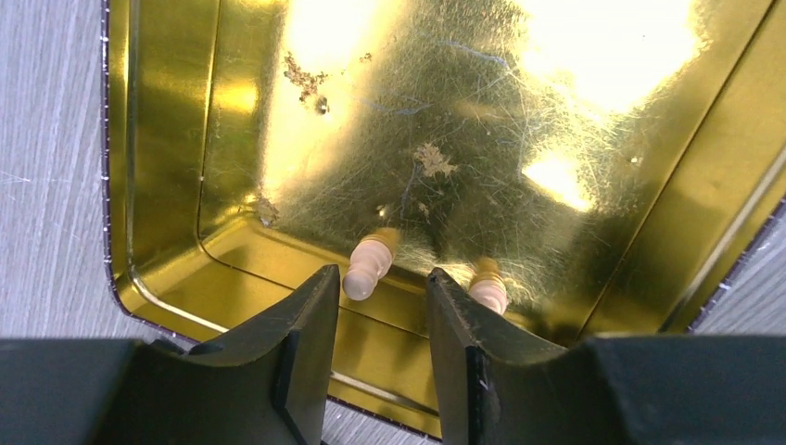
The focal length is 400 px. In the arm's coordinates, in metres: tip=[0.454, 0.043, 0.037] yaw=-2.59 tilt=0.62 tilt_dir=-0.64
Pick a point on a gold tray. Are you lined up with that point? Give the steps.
Gold tray: pixel (547, 132)
Going straight down, the gripper lands at: (379, 275)
Gap right in the picture ≈ 0.055 m
Gap up in the picture ≈ 0.052 m
Picture right, in the arm's axes = (cos(yaw), sin(yaw)) = (cos(-2.59), sin(-2.59)) = (-0.852, -0.524)
Picture up, in the arm's axes = (-sin(yaw), cos(yaw)) = (0.524, -0.852)
Move = gap right × picture right + gap up × picture up = 0.055 × (-0.852, -0.524) + 0.052 × (0.524, -0.852) = (-0.020, -0.073) m
New position = tip + move = (0.454, 0.043) + (-0.020, -0.073) = (0.434, -0.030) m
Length of the move = √((-0.020)² + (-0.073)²) = 0.076 m
Lined up (within 0.02 m)? 0.076 ≥ 0.02, so no
